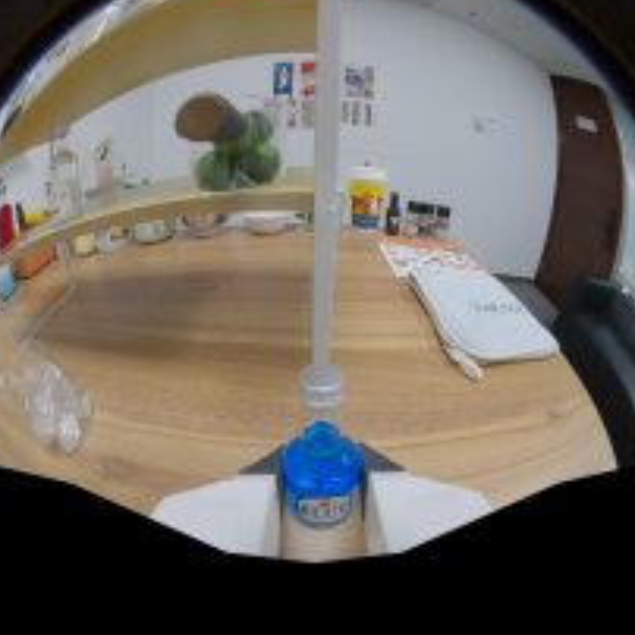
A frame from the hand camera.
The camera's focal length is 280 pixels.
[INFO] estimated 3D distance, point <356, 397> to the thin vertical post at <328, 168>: 7.0 inches
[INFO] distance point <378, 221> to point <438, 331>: 14.6 inches
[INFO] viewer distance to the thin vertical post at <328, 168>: 4.7 inches
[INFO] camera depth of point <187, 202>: 5.1 inches
